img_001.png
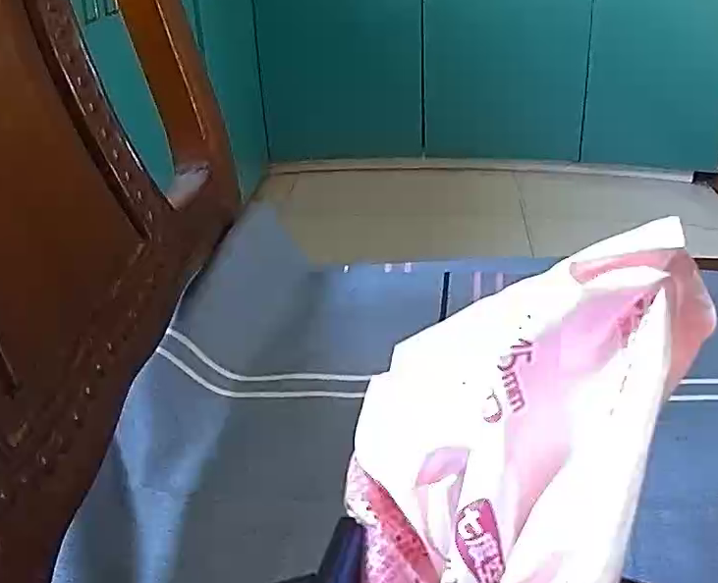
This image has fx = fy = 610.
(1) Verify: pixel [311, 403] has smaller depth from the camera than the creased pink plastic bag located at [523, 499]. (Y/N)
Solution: N.
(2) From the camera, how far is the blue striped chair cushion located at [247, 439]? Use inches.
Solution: About 12.4 inches.
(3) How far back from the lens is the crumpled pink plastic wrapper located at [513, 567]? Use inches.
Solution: About 3.3 inches.
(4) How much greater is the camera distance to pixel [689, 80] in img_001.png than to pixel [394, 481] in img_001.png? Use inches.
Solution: About 50.2 inches.
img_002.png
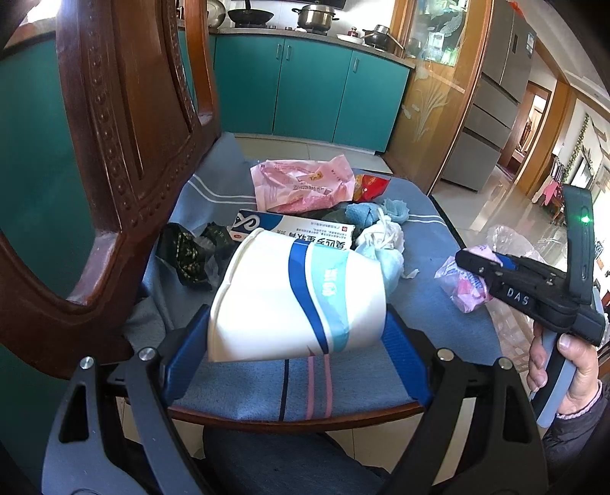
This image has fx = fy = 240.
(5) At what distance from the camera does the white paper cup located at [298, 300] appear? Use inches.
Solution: About 4.2 inches.
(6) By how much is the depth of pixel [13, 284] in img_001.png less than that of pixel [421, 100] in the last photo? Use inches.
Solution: 35.2 inches.
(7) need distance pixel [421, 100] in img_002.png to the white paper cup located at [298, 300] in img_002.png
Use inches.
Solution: About 62.0 inches.
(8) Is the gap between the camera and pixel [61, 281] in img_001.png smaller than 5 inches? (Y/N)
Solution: N.
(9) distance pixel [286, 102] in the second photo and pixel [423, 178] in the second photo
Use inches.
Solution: About 38.6 inches.
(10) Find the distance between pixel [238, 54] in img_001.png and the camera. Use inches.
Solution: About 53.9 inches.
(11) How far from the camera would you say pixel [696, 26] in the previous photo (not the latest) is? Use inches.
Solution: About 50.8 inches.
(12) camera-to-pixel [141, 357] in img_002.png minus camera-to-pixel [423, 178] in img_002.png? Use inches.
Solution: About -43.5 inches.
